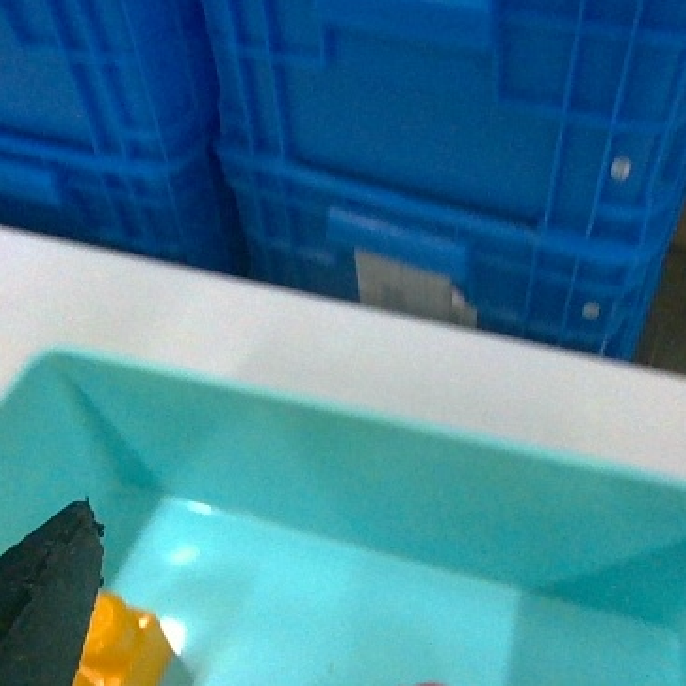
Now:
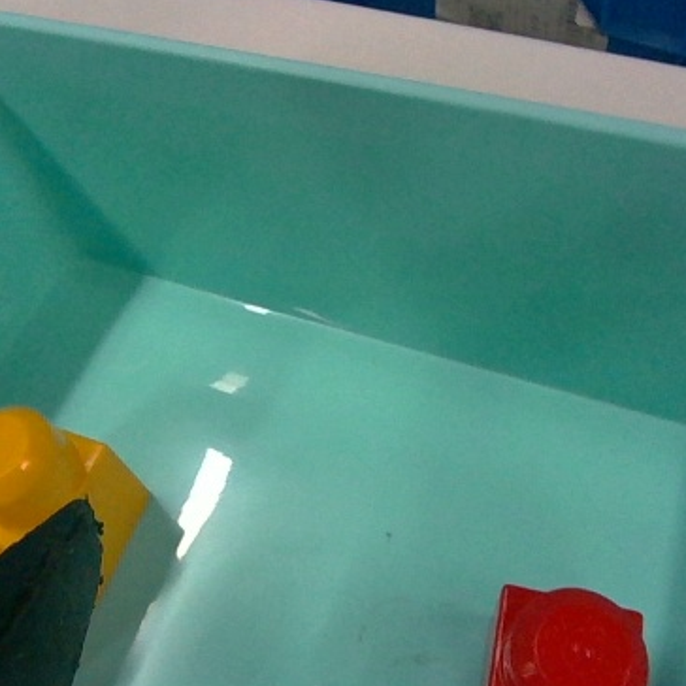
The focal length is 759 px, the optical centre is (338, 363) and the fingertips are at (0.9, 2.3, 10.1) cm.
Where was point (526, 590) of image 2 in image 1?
out of view
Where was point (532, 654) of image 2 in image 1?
out of view
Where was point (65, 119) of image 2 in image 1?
[123, 408]
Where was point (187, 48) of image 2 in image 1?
[207, 378]
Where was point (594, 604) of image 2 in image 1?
out of view
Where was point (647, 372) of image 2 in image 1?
[489, 557]
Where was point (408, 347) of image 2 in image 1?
[340, 542]
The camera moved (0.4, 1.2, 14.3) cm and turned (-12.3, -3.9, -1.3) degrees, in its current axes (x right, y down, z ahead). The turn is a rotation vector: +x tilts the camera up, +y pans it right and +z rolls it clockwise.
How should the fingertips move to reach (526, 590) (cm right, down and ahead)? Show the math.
Match in image 1: out of view, so can't triangulate
Depth: about 16.7 cm
Right of the camera = (x - centre x) * depth / focal length = (526 - 338) * 16.7 / 759 = 4.1 cm
Down from the camera = (y - centre y) * depth / focal length = (590 - 363) * 16.7 / 759 = 5.0 cm
Offset = (right, down, depth) - fingertips = (4.1, 5.0, 16.7) - (0.9, 2.3, 10.1) = (3.2, 2.7, 6.6) cm
Between the fingers? no
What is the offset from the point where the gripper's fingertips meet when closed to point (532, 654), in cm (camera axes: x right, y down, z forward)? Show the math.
Match in image 1: out of view, so can't triangulate
Depth: about 14.8 cm
Right of the camera = (x - centre x) * depth / focal length = (532 - 338) * 14.8 / 759 = 3.8 cm
Down from the camera = (y - centre y) * depth / focal length = (654 - 363) * 14.8 / 759 = 5.7 cm
Offset = (right, down, depth) - fingertips = (3.8, 5.7, 14.8) - (0.9, 2.3, 10.1) = (2.9, 3.4, 4.7) cm
Between the fingers? no
